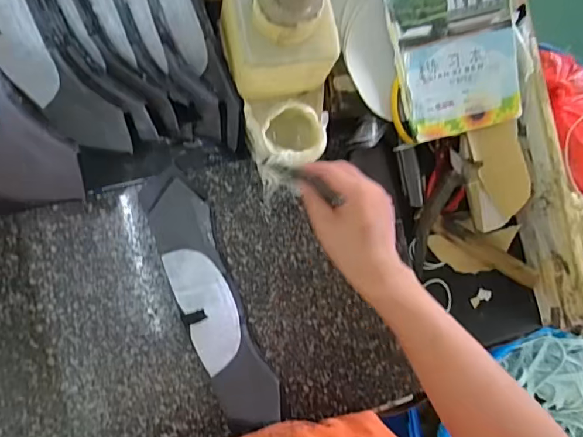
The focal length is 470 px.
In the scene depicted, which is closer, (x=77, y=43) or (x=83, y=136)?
(x=77, y=43)

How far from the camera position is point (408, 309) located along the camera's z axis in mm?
394

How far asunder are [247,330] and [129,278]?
5.97 inches

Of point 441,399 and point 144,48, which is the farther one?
point 144,48

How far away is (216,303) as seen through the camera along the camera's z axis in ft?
1.717

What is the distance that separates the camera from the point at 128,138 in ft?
1.625

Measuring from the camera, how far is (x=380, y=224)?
410 millimetres

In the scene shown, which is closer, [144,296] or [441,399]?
[441,399]

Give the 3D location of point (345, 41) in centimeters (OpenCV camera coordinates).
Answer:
(6.1, -20.4, 54.4)

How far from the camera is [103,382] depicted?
52.0 cm

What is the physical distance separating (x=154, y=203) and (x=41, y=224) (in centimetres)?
12.7

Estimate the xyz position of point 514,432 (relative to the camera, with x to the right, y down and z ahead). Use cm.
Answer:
(17.1, 16.5, 36.8)

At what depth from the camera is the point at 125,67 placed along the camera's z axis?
45.5cm

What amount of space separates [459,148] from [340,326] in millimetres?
277

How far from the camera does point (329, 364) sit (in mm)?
580

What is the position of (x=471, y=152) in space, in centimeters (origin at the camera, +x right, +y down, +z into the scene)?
(22.1, -8.2, 59.2)

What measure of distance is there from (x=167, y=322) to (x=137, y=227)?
0.384 feet

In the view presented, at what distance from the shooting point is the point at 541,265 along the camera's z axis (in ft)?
2.107

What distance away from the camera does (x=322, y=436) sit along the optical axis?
0.465 metres

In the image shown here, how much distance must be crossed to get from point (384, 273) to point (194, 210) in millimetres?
245

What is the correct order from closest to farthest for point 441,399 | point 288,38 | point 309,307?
point 441,399, point 288,38, point 309,307

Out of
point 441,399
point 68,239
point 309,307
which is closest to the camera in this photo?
point 441,399

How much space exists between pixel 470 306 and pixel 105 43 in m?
0.547
